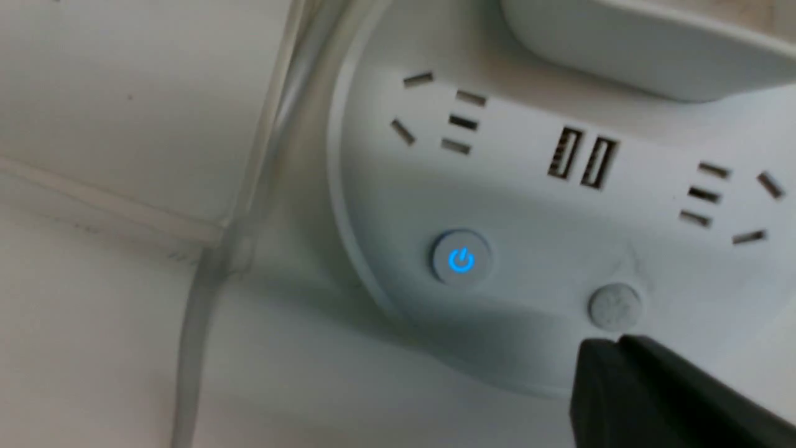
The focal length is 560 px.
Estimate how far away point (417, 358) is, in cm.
18.6
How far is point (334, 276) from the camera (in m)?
0.18
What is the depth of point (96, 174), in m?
0.14
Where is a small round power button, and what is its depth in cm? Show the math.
Position in the image: (460, 256)
Edge pixels: (432, 259), (490, 259)
Size in pixels = 490 - 432 = 58 px
True size ≈ 1.5 cm
Depth = focal length · true size / size in pixels = 560 · 1.5 / 58 = 14.5 cm
